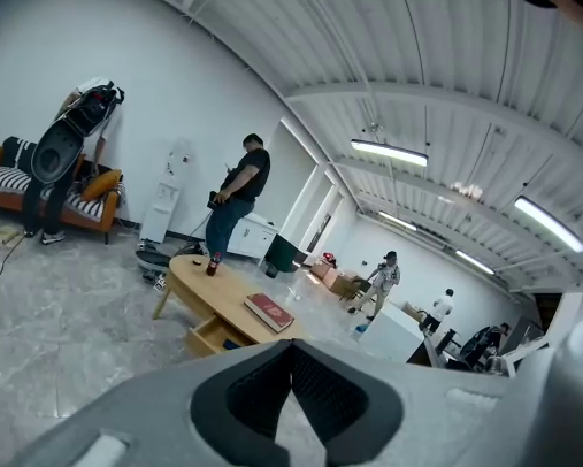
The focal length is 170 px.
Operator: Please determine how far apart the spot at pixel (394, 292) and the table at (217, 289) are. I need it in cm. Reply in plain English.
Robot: Straight-line distance, the spot at pixel (394, 292) to the table at (217, 289): 530.2 cm.
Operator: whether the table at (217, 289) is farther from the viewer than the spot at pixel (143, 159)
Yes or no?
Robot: No
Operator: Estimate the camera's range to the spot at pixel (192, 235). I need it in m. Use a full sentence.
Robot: The z-distance from the camera to the spot at pixel (192, 235) is 2.550 m.
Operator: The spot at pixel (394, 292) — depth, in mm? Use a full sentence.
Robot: In camera coordinates, the spot at pixel (394, 292) has a depth of 4605 mm.
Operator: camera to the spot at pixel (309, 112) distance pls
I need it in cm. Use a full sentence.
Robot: Seen from the camera, the spot at pixel (309, 112) lies at a depth of 289.2 cm.
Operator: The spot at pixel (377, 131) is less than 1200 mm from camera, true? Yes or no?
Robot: No
